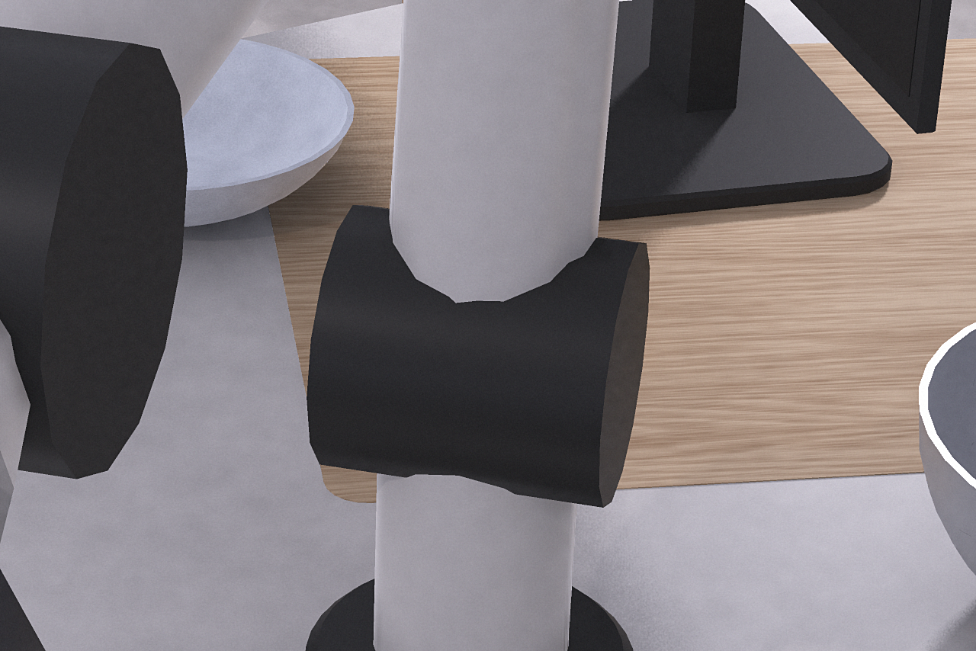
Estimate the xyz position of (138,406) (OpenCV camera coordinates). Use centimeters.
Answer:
(-6.8, 1.6, 55.9)

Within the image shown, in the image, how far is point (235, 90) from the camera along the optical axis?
1339mm

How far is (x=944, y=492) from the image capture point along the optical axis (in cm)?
97.3

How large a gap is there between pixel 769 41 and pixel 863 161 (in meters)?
0.14

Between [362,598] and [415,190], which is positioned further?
[362,598]

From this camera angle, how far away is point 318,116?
4.289 feet

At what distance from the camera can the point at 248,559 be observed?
1037 millimetres

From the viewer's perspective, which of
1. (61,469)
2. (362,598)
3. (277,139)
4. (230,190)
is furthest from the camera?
(277,139)

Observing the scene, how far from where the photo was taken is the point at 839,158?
1.32m

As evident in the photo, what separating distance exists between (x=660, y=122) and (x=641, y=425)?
26.1 cm

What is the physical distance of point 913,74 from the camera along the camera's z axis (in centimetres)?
108.0

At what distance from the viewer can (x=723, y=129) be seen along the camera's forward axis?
134.5 cm

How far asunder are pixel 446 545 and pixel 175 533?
0.20 m

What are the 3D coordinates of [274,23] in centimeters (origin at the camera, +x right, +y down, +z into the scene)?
(-27.9, -39.6, 375.8)

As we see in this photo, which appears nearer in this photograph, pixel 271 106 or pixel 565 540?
pixel 565 540

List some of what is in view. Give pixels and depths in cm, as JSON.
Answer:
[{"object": "monitor", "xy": [757, 103], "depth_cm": 137.2}]

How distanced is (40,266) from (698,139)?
0.86 metres

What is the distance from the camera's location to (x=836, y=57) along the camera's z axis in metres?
1.45
